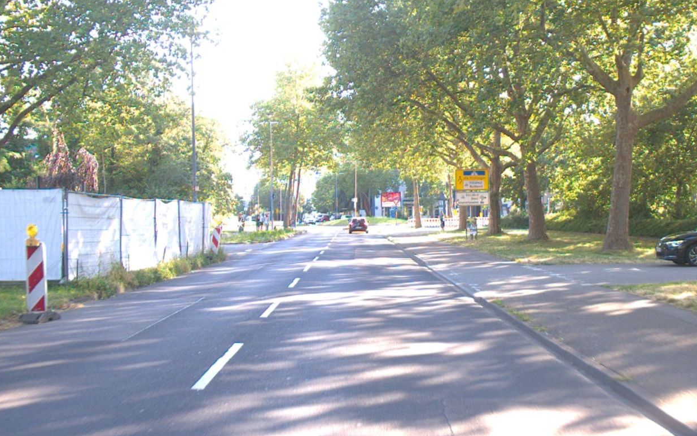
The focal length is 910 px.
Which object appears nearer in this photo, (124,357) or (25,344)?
(124,357)

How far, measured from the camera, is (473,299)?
19300mm

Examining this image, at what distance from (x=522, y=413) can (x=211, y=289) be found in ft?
52.1

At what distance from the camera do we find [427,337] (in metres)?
12.9

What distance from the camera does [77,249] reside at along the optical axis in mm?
19146

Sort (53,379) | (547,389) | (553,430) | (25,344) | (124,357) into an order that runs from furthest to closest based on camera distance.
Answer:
(25,344) > (124,357) > (53,379) > (547,389) > (553,430)

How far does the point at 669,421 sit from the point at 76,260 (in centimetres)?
1440

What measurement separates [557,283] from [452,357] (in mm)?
11472

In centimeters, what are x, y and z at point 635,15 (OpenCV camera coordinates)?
(923, -621, 2890)

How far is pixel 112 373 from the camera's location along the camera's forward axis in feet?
34.1

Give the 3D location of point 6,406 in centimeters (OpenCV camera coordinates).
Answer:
(-319, 167, 869)

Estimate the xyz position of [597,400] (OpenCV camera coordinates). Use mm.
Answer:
(2295, 1601, 8324)

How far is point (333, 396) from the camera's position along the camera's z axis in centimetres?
887

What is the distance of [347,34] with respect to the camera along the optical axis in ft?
145

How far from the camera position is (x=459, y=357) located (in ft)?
36.3

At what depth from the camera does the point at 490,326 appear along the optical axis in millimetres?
14165

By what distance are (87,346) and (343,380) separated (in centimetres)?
471

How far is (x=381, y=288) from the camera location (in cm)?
2178

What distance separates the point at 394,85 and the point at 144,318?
27.9 metres

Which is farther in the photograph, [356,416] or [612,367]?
[612,367]

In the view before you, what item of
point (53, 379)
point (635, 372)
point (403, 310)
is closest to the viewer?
point (635, 372)

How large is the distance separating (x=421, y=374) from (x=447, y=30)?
23.2 m

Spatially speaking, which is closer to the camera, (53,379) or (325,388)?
(325,388)
